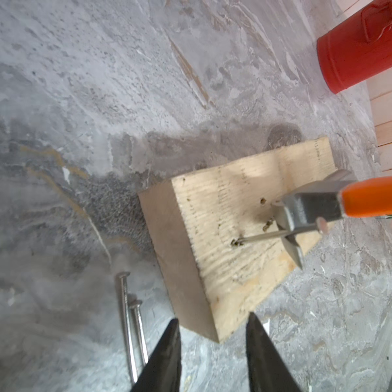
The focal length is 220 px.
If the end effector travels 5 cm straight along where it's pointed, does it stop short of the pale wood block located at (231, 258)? No
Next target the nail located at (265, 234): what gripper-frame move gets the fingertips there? Right by 2.9 cm, up by 1.5 cm and forward by 4.1 cm
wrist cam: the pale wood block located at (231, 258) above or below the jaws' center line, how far Up by 1.0 cm
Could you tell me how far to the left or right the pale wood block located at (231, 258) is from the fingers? Right by 0.9 cm
